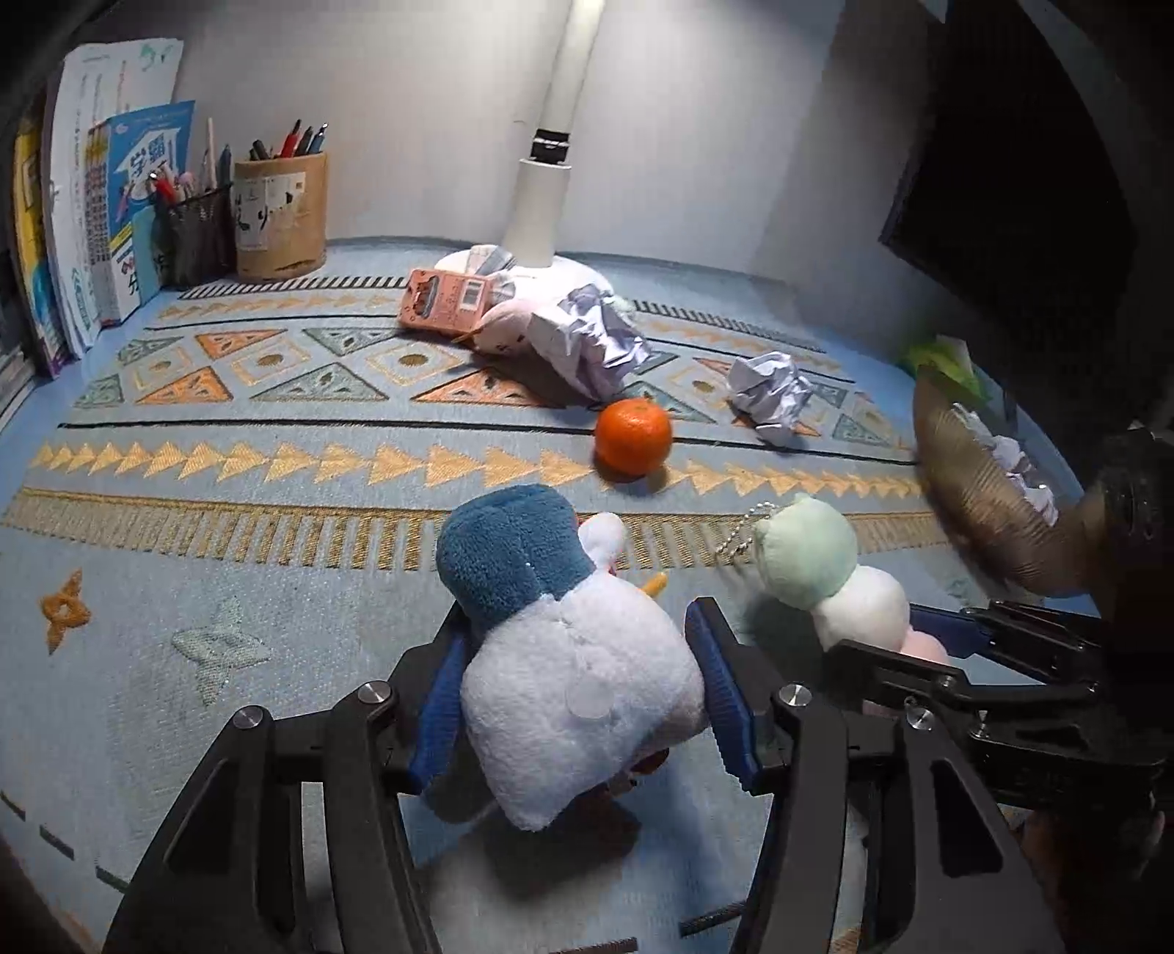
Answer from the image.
Question: With y measured upward from the image's bottom edge, which of the blue cap near <513, 550> or the pen cup near <281, 213> comes first when sorting by y descending?
Answer: the pen cup

Question: If the robot finishes with the pen cup near <281, 213> and moves on to the orange near <633, 437>, is its sideways motion in the image to the left or right?
Answer: right

Question: In the camera's view, which way would the orange near <633, 437> need to slide to line up with the pen cup near <281, 213>: left or right?
Answer: left

Question: A rangefinder aimed at the blue cap near <513, 550> accidentally measured the pen cup near <281, 213> instead. Is the resulting reading for the blue cap near <513, 550> too high or too low?
Answer: too high

Question: Would it be incorrect to say the pen cup near <281, 213> sits farther from the lens than the blue cap near <513, 550>?
Answer: no

